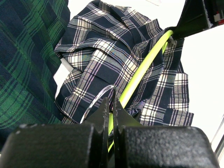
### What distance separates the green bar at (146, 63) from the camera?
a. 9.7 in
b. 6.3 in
b

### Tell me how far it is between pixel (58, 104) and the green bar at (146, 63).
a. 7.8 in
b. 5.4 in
a

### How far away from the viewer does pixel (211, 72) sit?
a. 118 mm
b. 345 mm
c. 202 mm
b

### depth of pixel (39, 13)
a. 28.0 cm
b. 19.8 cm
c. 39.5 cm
a

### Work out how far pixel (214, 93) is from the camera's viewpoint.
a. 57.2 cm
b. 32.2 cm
b

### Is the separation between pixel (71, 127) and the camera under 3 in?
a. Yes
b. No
a

